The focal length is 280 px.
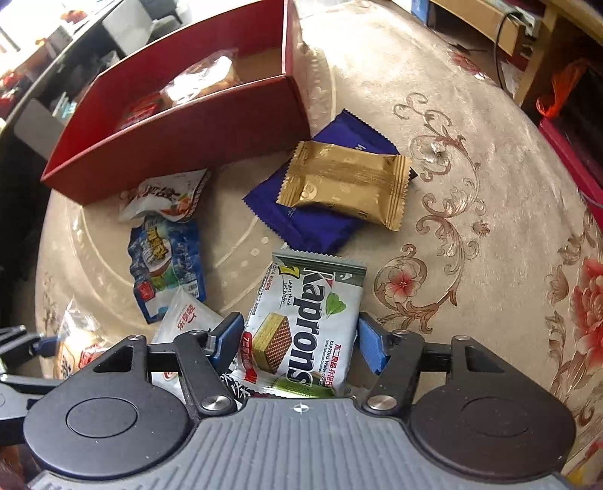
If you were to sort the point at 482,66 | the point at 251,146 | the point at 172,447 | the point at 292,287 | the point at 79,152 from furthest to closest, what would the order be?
1. the point at 482,66
2. the point at 79,152
3. the point at 251,146
4. the point at 292,287
5. the point at 172,447

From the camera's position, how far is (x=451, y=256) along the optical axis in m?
0.154

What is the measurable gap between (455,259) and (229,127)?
0.170 meters

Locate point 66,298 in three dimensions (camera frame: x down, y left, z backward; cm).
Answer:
(4.5, 24.6, -21.6)

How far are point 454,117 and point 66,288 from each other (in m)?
0.401

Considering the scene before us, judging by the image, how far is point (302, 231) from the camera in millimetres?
172

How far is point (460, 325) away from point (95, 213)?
1.103ft

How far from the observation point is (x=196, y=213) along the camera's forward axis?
20.4 centimetres

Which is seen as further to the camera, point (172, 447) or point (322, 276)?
point (322, 276)

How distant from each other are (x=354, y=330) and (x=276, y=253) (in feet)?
0.179

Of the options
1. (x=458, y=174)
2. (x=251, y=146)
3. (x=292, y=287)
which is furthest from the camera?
(x=251, y=146)

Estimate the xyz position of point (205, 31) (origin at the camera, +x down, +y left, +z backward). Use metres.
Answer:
(-0.250, 0.107, -0.226)

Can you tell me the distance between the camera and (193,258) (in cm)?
18.1

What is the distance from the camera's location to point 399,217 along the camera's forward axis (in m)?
0.155

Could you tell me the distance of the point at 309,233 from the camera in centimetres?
17.0

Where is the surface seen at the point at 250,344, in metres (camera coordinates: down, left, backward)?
(0.041, 0.023, -0.122)

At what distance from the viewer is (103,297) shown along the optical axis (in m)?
0.203

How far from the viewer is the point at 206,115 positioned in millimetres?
160

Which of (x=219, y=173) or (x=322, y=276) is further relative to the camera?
(x=219, y=173)

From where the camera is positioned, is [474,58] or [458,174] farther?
[474,58]

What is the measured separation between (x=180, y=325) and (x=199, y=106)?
0.452 feet

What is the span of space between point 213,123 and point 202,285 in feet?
0.357

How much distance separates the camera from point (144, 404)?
0.165 feet
